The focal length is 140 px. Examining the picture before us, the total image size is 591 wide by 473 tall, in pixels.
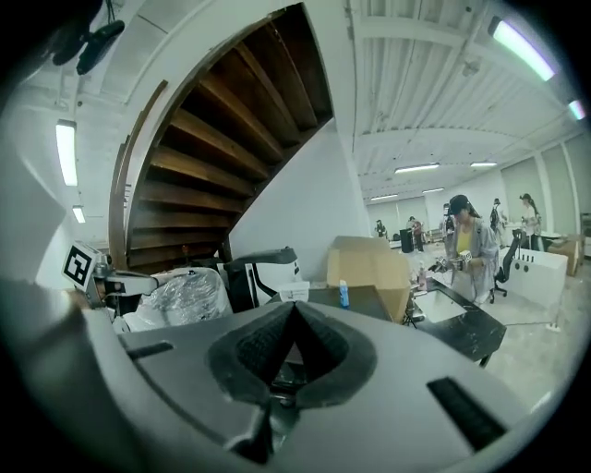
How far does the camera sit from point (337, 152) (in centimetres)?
140.4

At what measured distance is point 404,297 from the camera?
2.282ft

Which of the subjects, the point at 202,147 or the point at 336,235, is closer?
the point at 202,147

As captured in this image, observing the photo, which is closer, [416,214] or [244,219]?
[244,219]

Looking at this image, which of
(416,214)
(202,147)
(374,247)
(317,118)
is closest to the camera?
(202,147)

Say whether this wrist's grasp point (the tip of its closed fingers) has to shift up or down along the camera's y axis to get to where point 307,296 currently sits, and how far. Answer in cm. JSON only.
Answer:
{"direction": "down", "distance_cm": 24.7}

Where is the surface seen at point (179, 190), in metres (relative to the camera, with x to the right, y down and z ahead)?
(-0.954, -0.369, 0.936)

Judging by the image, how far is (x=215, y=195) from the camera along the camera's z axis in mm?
1309

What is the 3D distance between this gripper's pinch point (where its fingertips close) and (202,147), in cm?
115.3

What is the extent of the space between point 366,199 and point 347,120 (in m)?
3.857

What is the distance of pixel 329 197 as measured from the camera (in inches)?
57.99

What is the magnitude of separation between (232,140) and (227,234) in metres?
1.249

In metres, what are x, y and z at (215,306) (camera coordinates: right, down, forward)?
(-0.434, 0.392, 0.659)

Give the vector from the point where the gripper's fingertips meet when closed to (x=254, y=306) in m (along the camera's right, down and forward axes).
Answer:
(-0.347, 0.576, 1.021)

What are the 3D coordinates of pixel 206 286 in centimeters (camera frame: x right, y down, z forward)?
(-47.4, 27.9, 65.2)

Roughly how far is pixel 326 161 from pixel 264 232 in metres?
1.111

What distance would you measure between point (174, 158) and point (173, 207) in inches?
19.33

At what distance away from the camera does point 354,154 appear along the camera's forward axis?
2023mm

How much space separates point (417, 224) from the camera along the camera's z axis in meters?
4.254

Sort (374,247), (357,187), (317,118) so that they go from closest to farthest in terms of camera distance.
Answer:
(374,247)
(317,118)
(357,187)

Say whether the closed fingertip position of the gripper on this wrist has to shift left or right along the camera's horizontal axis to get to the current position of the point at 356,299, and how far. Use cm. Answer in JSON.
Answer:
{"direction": "right", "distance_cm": 30.5}

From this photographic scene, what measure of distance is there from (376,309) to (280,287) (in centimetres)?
45.6

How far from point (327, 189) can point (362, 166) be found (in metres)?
2.193

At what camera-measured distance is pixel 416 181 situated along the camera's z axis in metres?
3.504

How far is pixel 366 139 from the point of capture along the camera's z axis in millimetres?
1829

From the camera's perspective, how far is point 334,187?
1.452 m
